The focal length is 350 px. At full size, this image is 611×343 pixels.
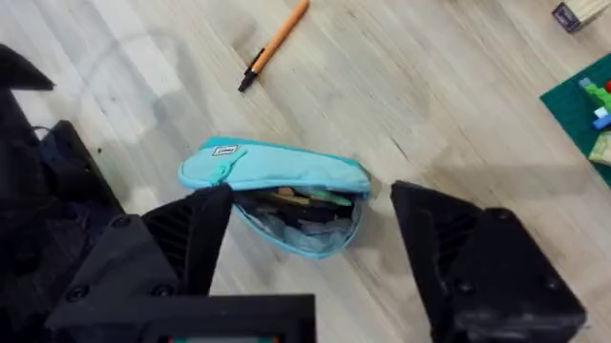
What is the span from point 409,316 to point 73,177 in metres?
0.493

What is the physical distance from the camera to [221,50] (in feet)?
1.589

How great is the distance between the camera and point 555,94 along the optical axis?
1.208 ft

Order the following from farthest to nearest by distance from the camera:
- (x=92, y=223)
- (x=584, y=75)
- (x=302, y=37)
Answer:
1. (x=92, y=223)
2. (x=302, y=37)
3. (x=584, y=75)

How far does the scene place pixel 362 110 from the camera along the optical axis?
429 mm

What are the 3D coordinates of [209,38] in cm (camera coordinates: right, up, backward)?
(-14.0, 18.0, -48.9)

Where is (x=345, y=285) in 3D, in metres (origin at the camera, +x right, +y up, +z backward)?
(0.044, -0.149, -0.436)

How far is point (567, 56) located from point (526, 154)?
110 millimetres

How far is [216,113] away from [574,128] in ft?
1.395

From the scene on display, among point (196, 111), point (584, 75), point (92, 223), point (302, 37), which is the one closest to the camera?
point (584, 75)

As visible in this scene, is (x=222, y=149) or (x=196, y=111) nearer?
(x=222, y=149)

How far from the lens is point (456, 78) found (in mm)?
398

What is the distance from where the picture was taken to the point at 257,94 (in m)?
0.469

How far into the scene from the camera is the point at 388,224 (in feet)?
1.378

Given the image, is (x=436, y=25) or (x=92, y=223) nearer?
(x=436, y=25)

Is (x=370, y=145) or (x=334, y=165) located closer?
(x=334, y=165)

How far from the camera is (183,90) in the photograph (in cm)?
50.2

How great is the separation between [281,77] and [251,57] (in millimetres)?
52

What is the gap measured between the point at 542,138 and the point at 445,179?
4.23 inches

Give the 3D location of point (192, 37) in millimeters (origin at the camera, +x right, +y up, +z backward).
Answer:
(-167, 184, -498)

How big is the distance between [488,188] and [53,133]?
2.082 feet

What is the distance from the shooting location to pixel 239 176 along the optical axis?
14.65 inches

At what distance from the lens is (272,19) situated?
462 millimetres
